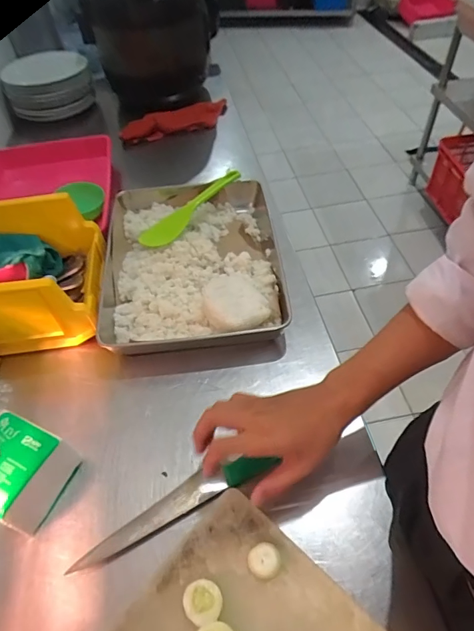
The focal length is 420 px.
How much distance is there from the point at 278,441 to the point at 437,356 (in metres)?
0.184

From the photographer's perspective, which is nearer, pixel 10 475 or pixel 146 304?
pixel 10 475

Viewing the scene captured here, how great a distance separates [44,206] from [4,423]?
0.346 metres

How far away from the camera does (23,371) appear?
634mm

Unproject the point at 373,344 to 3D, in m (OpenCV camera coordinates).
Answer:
(0.144, 0.031, 0.441)

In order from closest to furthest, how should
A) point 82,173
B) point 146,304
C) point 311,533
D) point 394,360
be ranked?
point 394,360 → point 311,533 → point 146,304 → point 82,173

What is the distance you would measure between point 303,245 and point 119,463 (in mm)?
1662

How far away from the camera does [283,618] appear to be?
411 mm

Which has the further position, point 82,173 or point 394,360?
point 82,173

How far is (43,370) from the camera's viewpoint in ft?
2.069

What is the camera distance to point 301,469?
435 millimetres

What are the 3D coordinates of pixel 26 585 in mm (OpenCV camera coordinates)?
(-228, 293, 455)

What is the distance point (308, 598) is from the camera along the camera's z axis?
1.384 ft

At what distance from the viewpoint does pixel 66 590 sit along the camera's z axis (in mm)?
444

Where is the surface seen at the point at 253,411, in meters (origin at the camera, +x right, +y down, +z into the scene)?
(0.018, 0.104, 0.454)

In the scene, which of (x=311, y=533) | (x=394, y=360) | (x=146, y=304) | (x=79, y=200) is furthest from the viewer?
(x=79, y=200)

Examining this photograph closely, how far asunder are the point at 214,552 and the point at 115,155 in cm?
91.4

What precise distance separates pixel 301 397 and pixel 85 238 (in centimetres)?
48.1

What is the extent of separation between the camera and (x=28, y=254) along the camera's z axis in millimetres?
648

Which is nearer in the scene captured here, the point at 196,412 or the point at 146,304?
the point at 196,412

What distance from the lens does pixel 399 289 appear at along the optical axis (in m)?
1.804

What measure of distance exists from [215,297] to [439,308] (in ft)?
1.013

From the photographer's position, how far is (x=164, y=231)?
2.534ft
